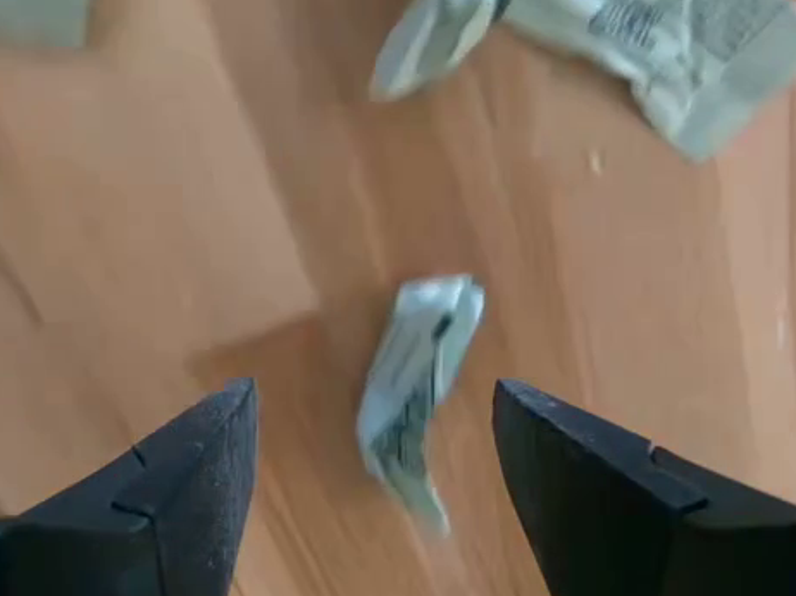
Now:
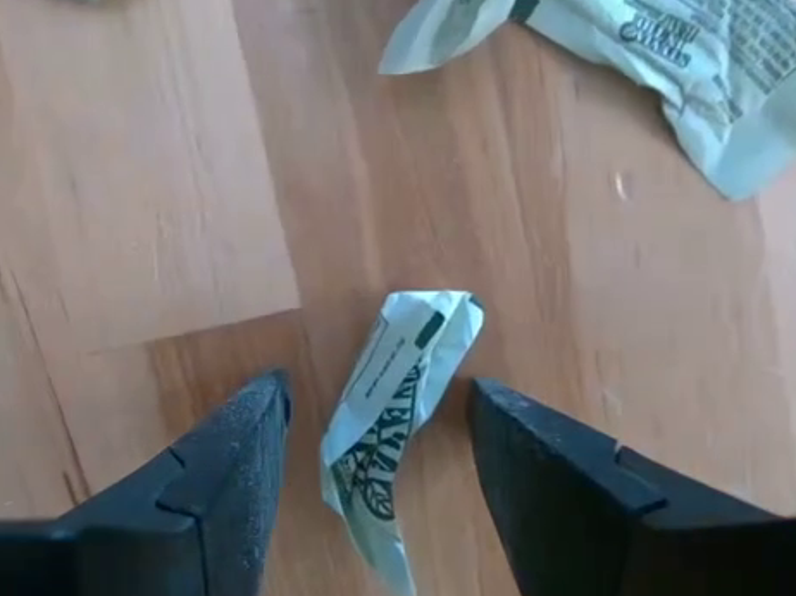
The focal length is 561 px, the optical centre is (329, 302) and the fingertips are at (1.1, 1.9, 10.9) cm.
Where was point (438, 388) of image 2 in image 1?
[453, 365]
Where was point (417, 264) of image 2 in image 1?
[418, 256]
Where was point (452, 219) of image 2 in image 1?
[447, 211]
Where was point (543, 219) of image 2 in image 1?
[528, 200]
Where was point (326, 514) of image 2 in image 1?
[368, 474]
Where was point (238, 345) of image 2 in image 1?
[268, 350]
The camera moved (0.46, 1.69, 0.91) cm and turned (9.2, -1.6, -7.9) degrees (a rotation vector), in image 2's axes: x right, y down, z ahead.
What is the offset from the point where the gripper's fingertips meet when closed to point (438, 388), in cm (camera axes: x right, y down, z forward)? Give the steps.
Match in image 1: (453, 365)
Lens distortion: small
With the camera's turn undone = (453, 365) rotated by (-9.2, 1.6, 7.9) degrees = (457, 478)
Disparity in y = 478 − 388 = 90 px
Pixels from centre = 478 − 302 = 176 px
Depth = (focal length × move down − pixels from centre × move ahead) ÷ disparity = (561 × 1.69 − 176 × 0.91) ÷ 90 = (948.09 − 160.16) ÷ 90 = 787.93 ÷ 90 = 8.8 cm
Right of the camera = (x − centre x) × depth ÷ focal length = (438 − 329) × 8.8 ÷ 561 = 1.7 cm
Down from the camera = (y − centre y) × depth ÷ focal length = (388 − 302) × 8.8 ÷ 561 = 1.3 cm
Offset = (right, down, depth) − fingertips = (1.7, 1.3, 8.8) − (1.1, 1.9, 10.9) = (0.6, -0.6, -2.1) cm
Between the fingers? maybe
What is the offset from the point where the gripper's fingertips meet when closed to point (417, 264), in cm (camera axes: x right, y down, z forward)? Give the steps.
Match in image 1: (418, 256)
Lens distortion: small
With the camera's turn undone = (418, 256) rotated by (-9.2, 1.6, 7.9) degrees = (434, 360)
Disparity in y = 360 − 264 = 96 px
Pixels from centre = 360 − 302 = 58 px
Depth = (focal length × move down − pixels from centre × move ahead) ÷ disparity = (561 × 1.69 − 58 × 0.91) ÷ 96 = (948.09 − 52.78) ÷ 96 = 895.31 ÷ 96 = 9.3 cm
Right of the camera = (x − centre x) × depth ÷ focal length = (417 − 329) × 9.3 ÷ 561 = 1.5 cm
Down from the camera = (y − centre y) × depth ÷ focal length = (264 − 302) × 9.3 ÷ 561 = -0.6 cm
Offset = (right, down, depth) − fingertips = (1.5, -0.6, 9.3) − (1.1, 1.9, 10.9) = (0.4, -2.5, -1.6) cm
Between the fingers? no
